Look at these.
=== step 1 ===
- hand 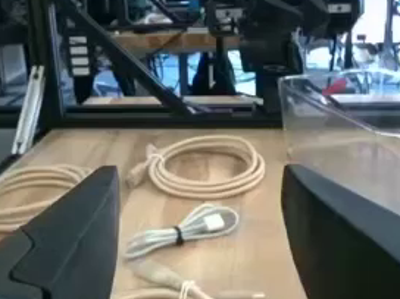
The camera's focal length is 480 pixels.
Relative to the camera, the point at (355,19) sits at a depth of fifty-eight centimetres.
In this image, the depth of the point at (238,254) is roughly forty-four centimetres.
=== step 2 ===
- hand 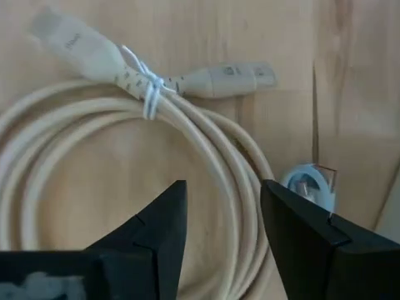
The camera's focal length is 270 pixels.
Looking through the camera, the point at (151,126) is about fourteen centimetres away.
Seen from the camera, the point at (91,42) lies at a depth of twelve centimetres.
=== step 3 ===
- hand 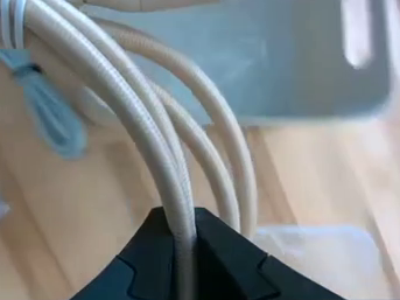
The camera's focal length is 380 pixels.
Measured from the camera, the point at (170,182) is nine centimetres away.
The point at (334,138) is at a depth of thirty-four centimetres.
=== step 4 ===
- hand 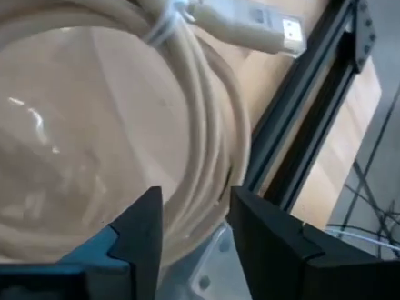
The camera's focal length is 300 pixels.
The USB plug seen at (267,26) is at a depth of twelve centimetres.
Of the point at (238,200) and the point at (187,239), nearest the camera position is the point at (238,200).
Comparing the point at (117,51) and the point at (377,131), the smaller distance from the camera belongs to the point at (117,51).
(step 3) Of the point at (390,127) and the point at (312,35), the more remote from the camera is the point at (390,127).
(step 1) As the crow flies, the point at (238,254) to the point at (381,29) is four hundred thirty-three centimetres.
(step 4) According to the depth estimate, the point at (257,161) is twenty-five centimetres from the camera.
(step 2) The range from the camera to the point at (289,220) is nine centimetres.
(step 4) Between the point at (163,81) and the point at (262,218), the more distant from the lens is the point at (163,81).
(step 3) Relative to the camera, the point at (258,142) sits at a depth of thirty-one centimetres.
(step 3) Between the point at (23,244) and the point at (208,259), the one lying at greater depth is the point at (23,244).
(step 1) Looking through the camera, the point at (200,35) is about one hundred seventy-one centimetres away.
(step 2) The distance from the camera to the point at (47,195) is fourteen centimetres.
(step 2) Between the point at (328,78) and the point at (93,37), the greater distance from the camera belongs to the point at (328,78).
